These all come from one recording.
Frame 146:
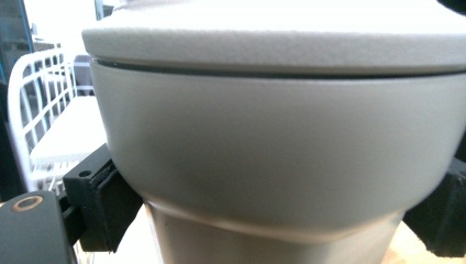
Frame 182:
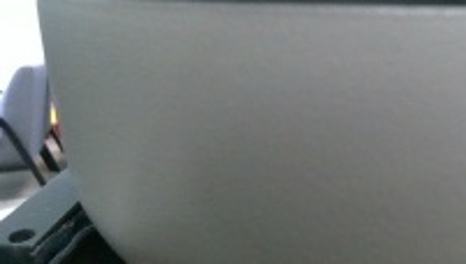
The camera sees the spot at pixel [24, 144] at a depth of 328 cm.
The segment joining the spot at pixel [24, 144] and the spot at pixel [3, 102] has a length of 28 cm.
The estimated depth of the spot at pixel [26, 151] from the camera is 328 cm.
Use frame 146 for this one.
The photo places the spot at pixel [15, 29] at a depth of 131 cm.
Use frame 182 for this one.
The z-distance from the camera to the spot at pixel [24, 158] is 327 cm.
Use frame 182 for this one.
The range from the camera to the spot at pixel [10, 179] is 354 cm.
